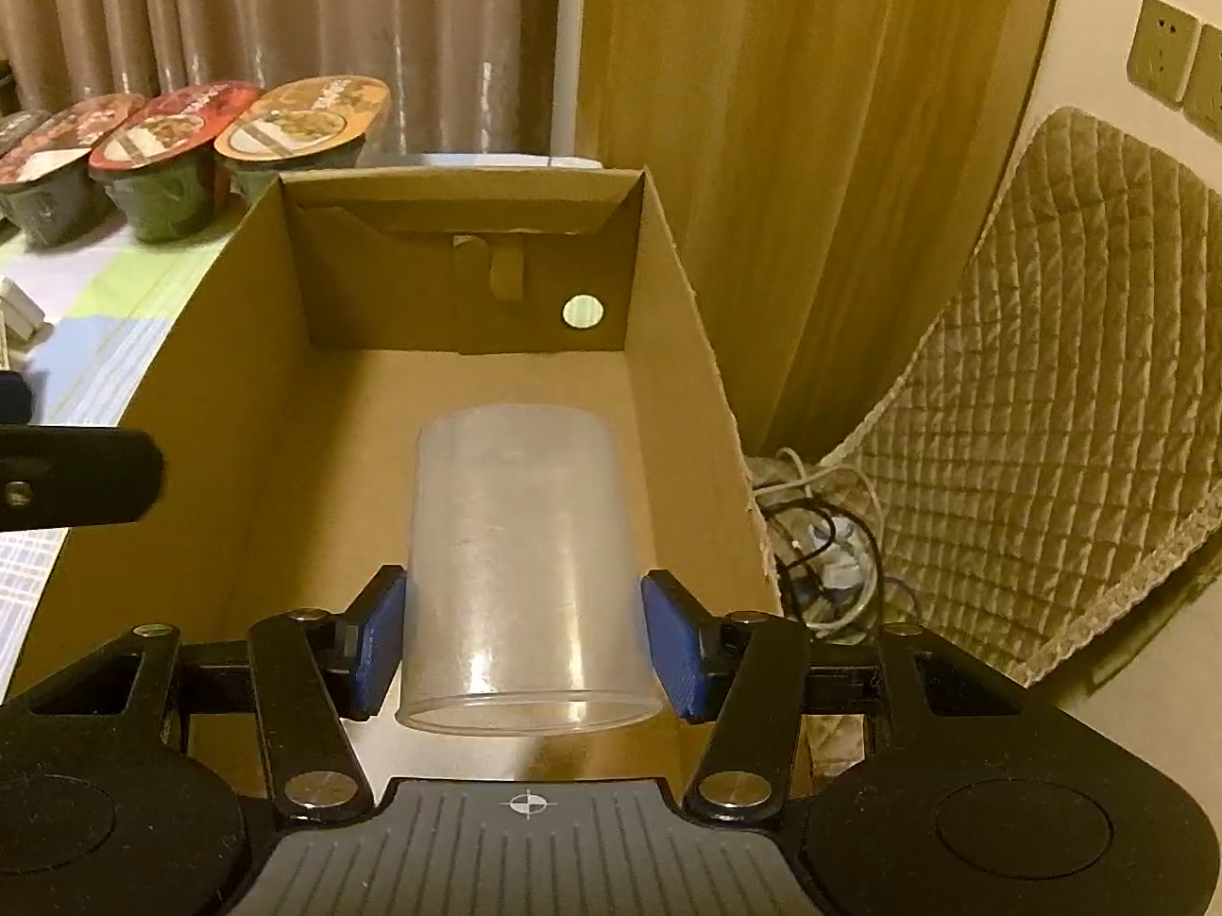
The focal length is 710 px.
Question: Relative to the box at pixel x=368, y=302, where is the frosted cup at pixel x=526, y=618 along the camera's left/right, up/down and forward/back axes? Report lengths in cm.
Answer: 9.6 centimetres right, 10.6 centimetres down, 30.4 centimetres back.

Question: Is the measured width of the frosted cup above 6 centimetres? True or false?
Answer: False.

